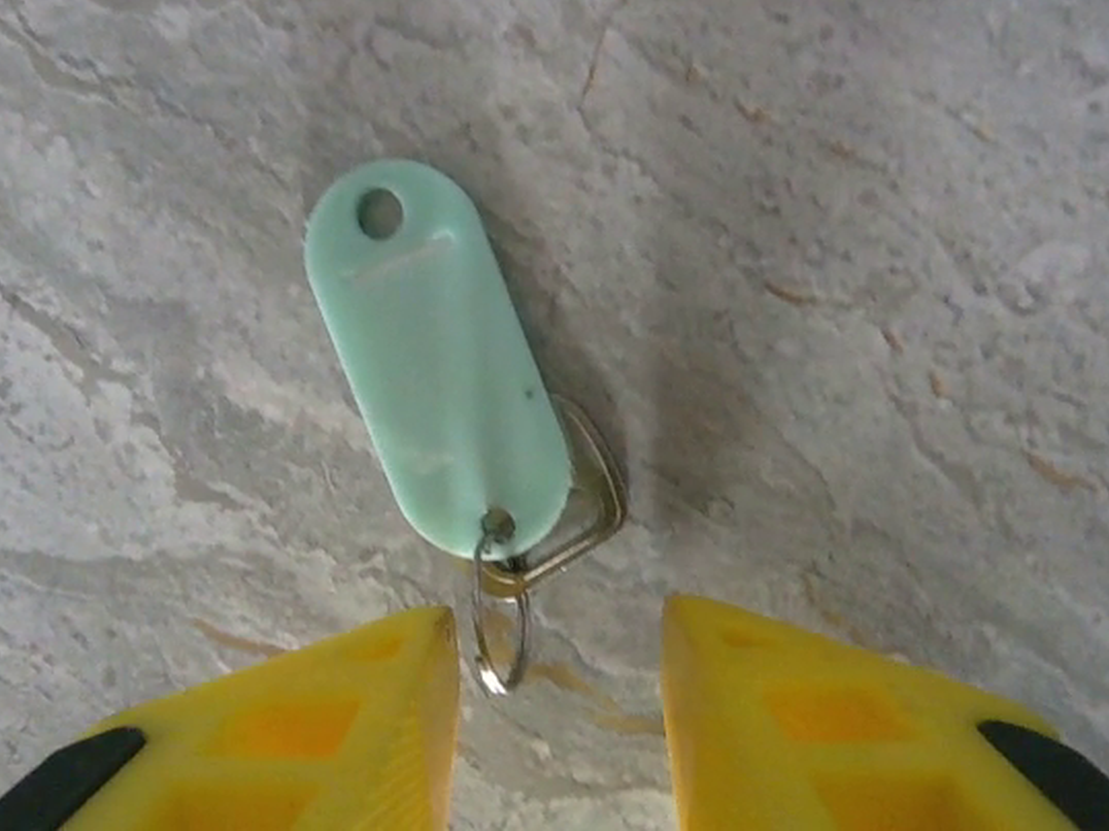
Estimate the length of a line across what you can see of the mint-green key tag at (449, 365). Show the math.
Real span ≈ 5.5 cm
Endpoints: (357, 168), (548, 574)
Apparent span = sqrt((548 - 357)^2 + (574 - 168)^2) = 449 px
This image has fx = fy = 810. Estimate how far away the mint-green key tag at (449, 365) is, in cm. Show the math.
Depth = focal length * real span / apparent span = 810 * 5.5 / 449 = 9.9 cm
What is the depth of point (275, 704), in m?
0.072
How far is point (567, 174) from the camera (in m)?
0.094
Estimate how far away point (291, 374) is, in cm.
10.3
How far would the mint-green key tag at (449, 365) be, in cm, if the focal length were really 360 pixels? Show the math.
Depth = focal length * real span / apparent span = 360 * 5.5 / 449 = 4.4 cm
